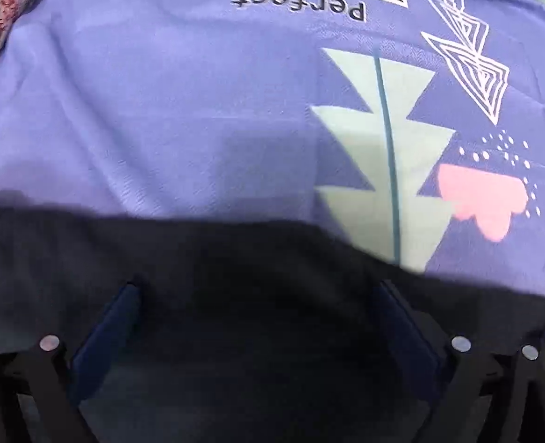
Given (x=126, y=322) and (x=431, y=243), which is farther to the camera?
(x=431, y=243)

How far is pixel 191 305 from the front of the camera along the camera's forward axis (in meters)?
0.12

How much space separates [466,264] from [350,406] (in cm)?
10.2

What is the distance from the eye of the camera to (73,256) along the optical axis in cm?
11.2

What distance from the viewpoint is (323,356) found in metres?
0.11

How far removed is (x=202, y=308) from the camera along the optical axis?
0.12 meters

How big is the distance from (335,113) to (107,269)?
0.15 meters

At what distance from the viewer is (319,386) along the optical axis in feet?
0.36

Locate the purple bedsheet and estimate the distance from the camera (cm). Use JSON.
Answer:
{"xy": [159, 92], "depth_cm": 15.8}

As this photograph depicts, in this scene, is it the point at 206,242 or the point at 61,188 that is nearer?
the point at 206,242

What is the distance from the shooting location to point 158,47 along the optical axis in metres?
0.17

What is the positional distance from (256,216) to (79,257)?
0.294 ft

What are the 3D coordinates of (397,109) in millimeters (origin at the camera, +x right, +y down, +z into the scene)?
(82, -71, 164)

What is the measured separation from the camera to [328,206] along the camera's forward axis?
14.6 cm

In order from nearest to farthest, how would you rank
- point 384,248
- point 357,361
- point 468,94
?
point 357,361 < point 384,248 < point 468,94

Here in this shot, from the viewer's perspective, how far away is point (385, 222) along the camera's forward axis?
145 millimetres

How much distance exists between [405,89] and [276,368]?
18.6 centimetres

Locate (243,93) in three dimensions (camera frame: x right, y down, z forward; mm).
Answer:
(-17, -77, 160)
